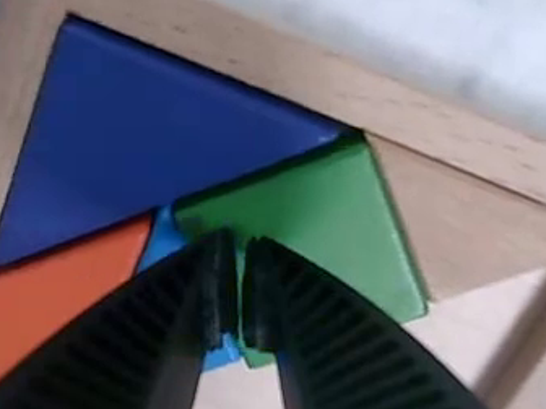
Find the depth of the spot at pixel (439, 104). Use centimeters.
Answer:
12.5
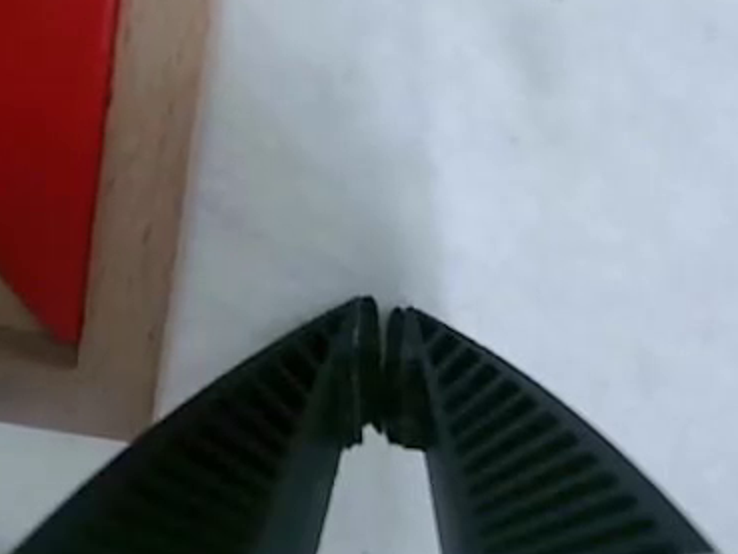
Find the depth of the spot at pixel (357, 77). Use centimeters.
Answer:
11.3
